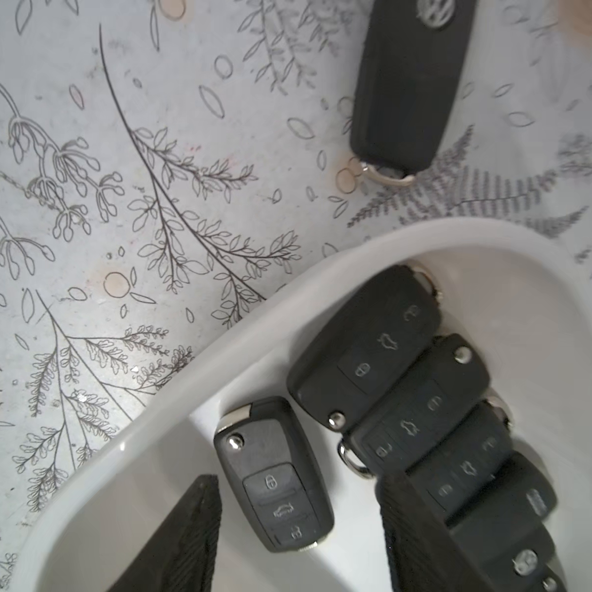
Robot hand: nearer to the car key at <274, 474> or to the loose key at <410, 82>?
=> car key
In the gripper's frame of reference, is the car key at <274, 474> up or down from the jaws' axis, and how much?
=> 2.8 cm down
